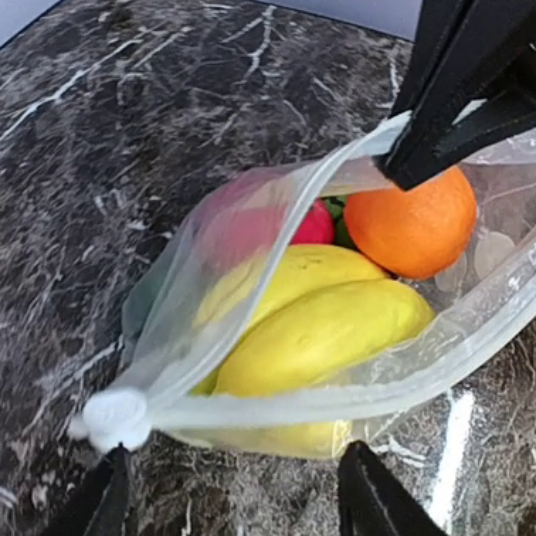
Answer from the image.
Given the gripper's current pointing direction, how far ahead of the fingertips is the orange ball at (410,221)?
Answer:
148 millimetres
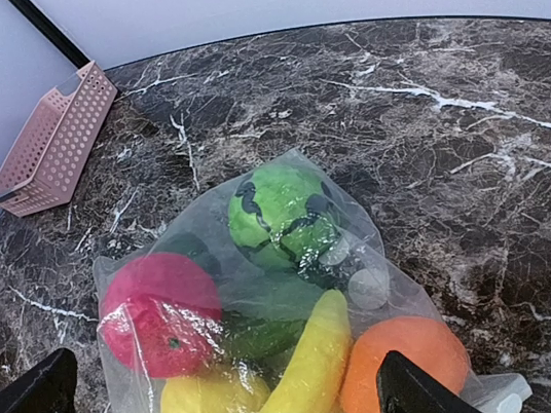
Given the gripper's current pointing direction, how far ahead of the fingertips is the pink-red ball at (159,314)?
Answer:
67 millimetres
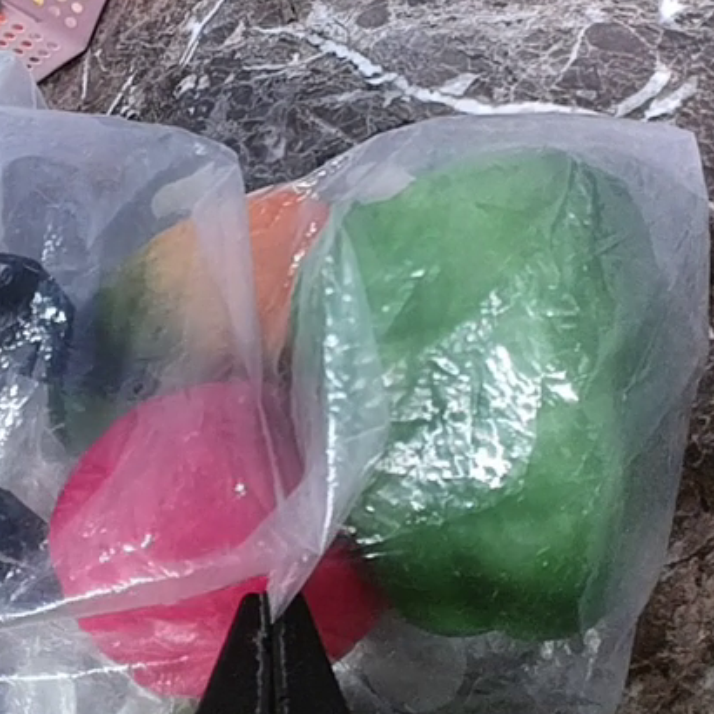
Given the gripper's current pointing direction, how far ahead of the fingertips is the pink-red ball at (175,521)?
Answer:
9 millimetres
